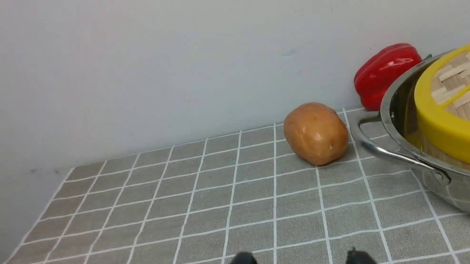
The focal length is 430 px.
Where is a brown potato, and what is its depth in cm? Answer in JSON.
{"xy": [313, 125], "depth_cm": 43.8}
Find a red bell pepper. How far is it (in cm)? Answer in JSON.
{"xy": [389, 63], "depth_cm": 48.9}
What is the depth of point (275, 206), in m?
0.419
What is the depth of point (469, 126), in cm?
29.8
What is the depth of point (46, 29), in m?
0.505
